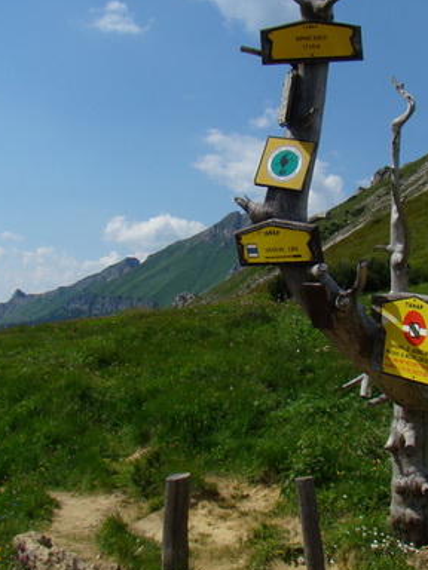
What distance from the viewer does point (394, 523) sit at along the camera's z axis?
901 centimetres

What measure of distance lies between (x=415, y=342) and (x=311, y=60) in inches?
159

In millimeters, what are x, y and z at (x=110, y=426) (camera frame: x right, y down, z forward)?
(-2401, 3315, 15246)

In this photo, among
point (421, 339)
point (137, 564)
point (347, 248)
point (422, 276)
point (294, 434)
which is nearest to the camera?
point (421, 339)

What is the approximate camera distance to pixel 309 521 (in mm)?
8132

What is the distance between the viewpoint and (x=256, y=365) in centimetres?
1680

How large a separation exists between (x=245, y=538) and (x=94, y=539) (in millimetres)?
2532

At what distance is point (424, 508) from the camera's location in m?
8.77

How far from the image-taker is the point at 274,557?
9711 millimetres

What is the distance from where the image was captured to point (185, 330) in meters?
21.4

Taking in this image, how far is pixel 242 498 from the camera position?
38.6ft

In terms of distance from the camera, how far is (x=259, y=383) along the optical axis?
15825mm

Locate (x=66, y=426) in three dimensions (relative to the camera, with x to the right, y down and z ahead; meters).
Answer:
(-3.38, 3.25, 15.03)

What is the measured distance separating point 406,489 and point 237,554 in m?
2.94

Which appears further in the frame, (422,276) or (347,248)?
(347,248)

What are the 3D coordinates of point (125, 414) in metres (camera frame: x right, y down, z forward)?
(-2.08, 3.08, 15.39)

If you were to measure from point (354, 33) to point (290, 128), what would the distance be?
155 centimetres

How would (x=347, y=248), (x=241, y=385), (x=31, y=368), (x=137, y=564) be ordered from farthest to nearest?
(x=347, y=248), (x=31, y=368), (x=241, y=385), (x=137, y=564)

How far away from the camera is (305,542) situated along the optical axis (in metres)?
8.10

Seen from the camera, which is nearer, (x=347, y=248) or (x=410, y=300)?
(x=410, y=300)

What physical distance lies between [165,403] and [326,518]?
5786 mm

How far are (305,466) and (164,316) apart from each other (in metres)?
13.7
